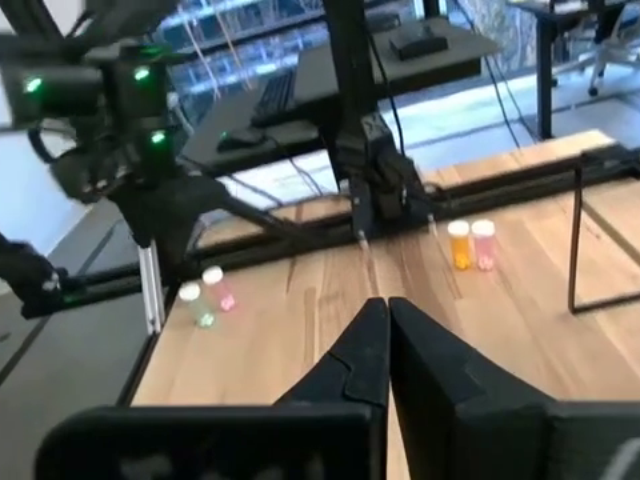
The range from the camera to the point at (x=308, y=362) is 0.500 m.
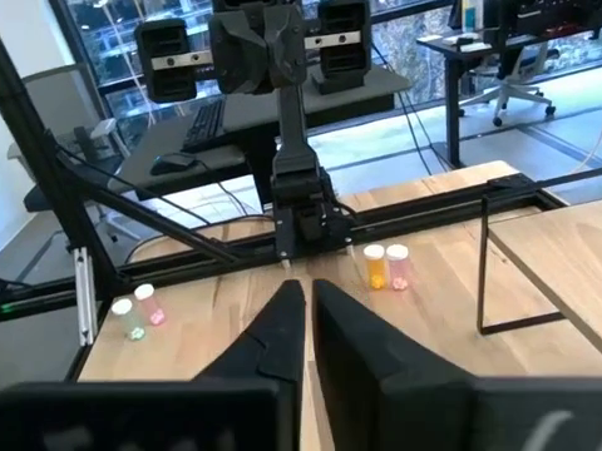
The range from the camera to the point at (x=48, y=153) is 0.546 m.
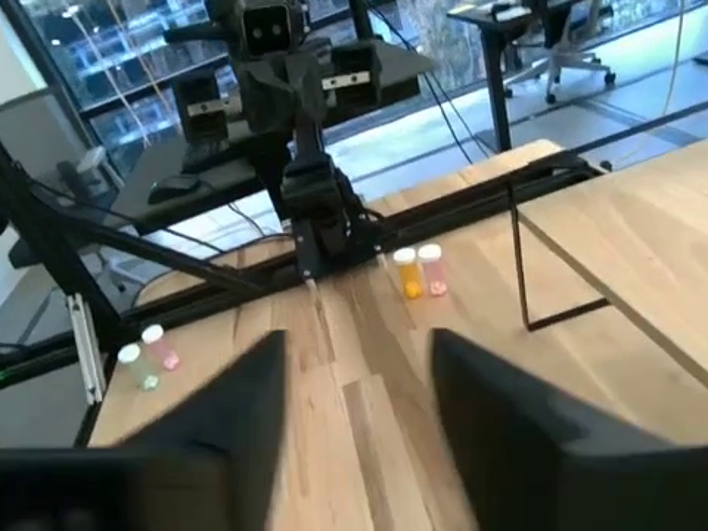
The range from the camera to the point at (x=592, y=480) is 0.055 m.
